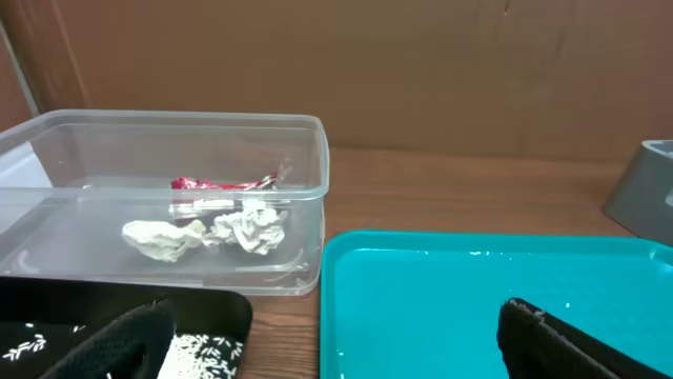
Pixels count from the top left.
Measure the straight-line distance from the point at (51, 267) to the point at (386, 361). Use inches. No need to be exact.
About 12 in, straight-line.

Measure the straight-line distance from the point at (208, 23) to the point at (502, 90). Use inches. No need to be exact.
About 19 in, straight-line.

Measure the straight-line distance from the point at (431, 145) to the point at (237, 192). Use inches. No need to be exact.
About 17 in, straight-line.

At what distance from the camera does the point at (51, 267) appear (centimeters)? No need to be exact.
Maybe 30 cm.

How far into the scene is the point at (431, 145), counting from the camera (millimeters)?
617 mm, roughly.

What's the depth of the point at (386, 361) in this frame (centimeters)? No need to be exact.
Looks like 26 cm.

